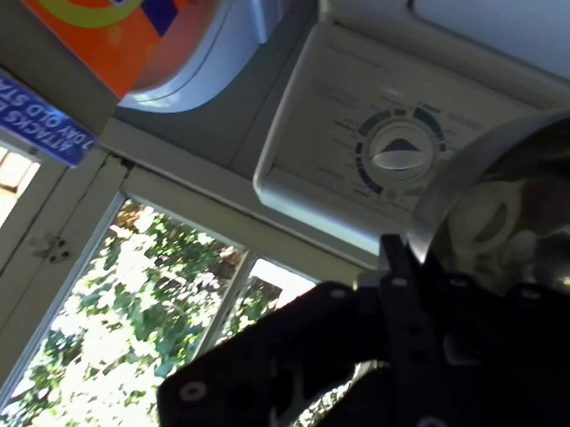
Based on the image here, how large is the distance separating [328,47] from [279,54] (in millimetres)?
355

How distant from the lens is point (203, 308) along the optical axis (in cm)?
69.7

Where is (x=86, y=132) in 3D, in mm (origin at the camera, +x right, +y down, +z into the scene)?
(-144, -59, 333)

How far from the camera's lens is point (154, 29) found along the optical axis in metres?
0.359

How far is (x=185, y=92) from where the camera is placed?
1.540 feet

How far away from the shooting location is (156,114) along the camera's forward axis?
0.706 m

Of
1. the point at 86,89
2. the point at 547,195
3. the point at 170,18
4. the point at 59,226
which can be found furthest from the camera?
the point at 59,226

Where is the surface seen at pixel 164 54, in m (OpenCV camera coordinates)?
(-0.111, -0.147, 0.415)

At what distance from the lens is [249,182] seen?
65.8cm

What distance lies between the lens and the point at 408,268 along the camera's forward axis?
0.442ft

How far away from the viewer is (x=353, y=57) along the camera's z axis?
1.301 ft

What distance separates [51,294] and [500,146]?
68.9 cm

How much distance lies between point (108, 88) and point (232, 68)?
191 millimetres

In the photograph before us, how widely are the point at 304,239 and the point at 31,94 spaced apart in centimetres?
43.5

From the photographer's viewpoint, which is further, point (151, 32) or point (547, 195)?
point (151, 32)

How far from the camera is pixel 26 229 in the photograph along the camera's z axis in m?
0.691

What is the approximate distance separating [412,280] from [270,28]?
1.511 ft

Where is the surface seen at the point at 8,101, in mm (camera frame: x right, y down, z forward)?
(-160, -66, 269)

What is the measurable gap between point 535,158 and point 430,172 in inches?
8.48

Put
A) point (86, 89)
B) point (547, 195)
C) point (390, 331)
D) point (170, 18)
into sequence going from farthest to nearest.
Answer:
point (170, 18) > point (86, 89) > point (547, 195) > point (390, 331)

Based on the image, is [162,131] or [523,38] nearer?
[523,38]

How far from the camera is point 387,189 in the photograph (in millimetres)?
386
